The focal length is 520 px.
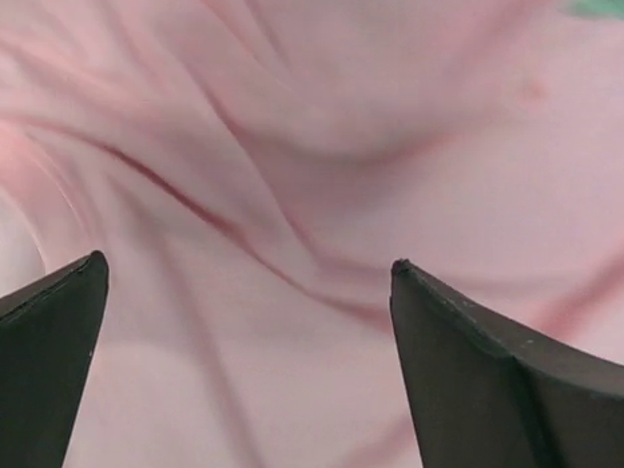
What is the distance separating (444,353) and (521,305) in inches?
6.71

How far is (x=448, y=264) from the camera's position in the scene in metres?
0.24

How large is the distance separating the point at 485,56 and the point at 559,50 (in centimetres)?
3.4

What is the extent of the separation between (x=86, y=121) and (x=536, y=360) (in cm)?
15.2

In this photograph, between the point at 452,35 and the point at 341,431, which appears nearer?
the point at 452,35

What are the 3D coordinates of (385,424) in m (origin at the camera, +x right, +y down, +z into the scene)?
(0.035, 0.093, 0.263)

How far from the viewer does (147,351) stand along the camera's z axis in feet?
0.69

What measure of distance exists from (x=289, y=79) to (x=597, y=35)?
13.2 cm

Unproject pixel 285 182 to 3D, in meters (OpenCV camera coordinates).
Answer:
(-0.010, -0.020, 0.201)

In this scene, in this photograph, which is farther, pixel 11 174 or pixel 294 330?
pixel 294 330

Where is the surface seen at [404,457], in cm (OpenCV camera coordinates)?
(4.6, 11.4, 27.6)

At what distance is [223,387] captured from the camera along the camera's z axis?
8.93 inches

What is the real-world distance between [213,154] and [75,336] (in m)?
0.09

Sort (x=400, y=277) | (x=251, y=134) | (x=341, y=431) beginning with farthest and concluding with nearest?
1. (x=341, y=431)
2. (x=251, y=134)
3. (x=400, y=277)

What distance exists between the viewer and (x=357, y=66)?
192 millimetres

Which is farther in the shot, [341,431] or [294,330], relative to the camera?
[341,431]

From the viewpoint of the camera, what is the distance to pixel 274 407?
0.784 ft

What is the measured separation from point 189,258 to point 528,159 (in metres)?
0.15

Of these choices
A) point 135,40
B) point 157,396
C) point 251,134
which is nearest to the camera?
point 135,40

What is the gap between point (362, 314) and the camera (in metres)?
0.23

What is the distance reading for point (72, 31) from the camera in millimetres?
159

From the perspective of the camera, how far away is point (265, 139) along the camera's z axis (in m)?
0.19

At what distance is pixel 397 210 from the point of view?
220 millimetres
